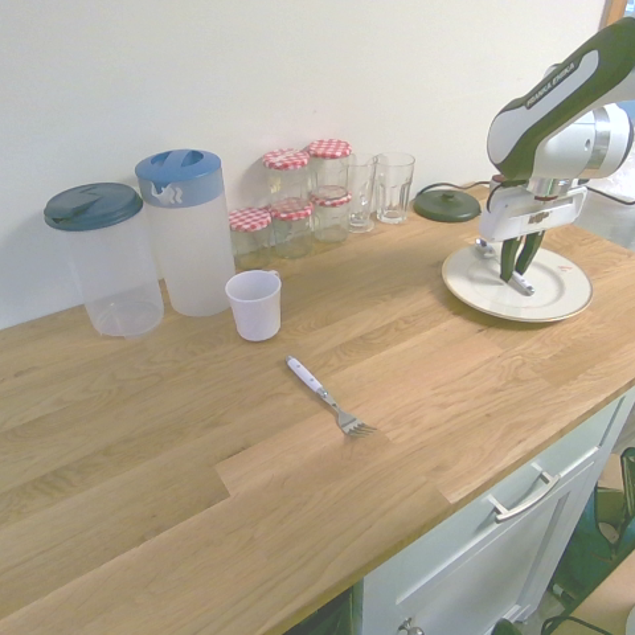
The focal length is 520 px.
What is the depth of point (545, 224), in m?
0.845
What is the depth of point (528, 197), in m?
0.790
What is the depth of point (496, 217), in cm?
78.2
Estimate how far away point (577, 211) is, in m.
0.863
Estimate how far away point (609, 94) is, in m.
0.510
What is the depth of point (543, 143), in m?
0.613
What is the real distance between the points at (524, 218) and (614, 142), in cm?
19.2
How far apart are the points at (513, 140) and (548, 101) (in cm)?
6.7
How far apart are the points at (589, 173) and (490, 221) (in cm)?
15.7
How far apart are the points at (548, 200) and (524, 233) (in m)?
0.064
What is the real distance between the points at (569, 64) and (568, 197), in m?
0.337
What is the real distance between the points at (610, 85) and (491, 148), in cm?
18.3
